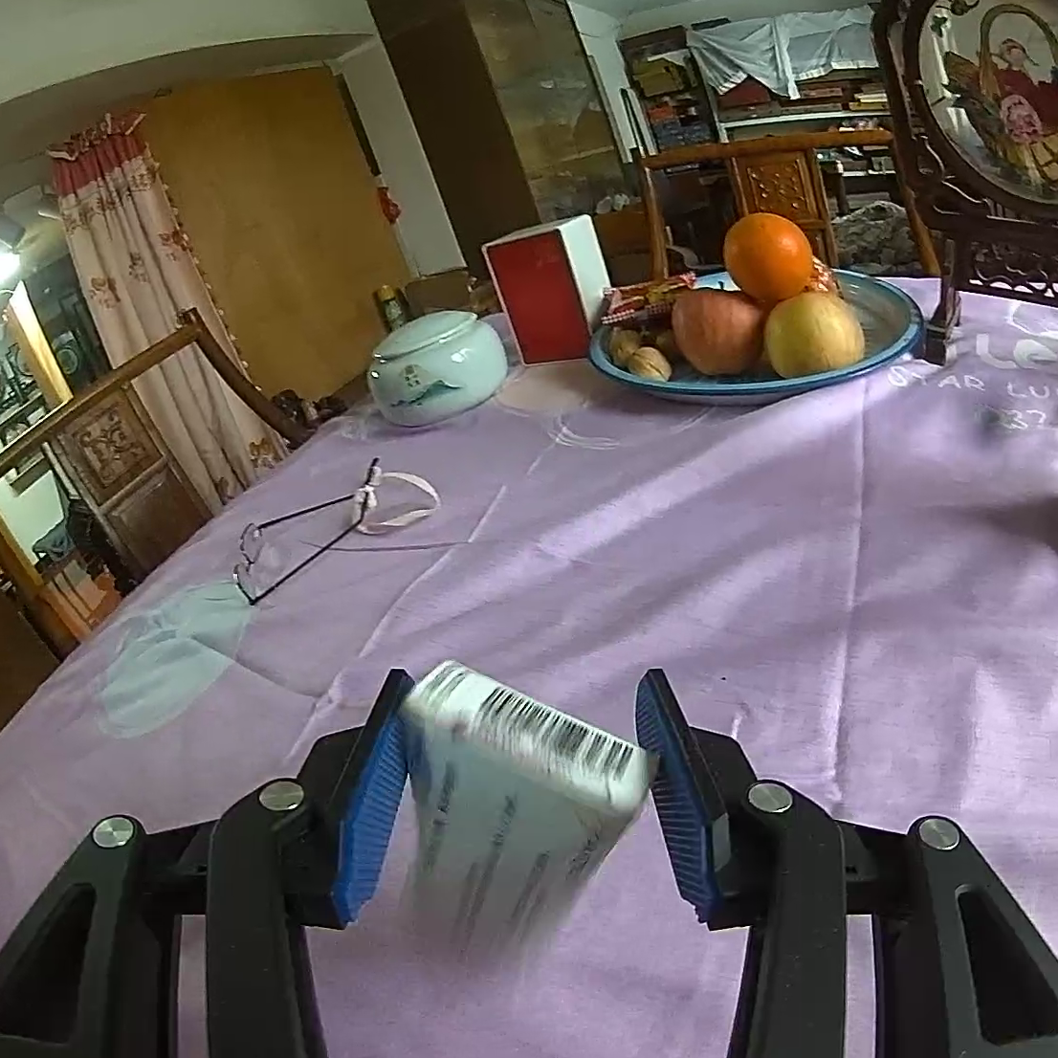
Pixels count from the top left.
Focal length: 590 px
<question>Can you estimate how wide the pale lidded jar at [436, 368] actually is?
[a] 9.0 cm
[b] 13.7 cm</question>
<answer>b</answer>
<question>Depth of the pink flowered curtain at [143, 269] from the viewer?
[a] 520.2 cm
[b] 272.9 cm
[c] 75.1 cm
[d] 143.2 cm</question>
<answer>d</answer>
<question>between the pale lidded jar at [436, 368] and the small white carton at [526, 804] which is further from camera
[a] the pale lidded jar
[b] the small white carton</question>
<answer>a</answer>
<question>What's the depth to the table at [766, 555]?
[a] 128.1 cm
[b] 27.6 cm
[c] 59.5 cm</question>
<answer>b</answer>
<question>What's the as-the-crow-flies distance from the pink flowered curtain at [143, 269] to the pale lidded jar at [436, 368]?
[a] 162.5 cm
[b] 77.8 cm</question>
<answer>a</answer>
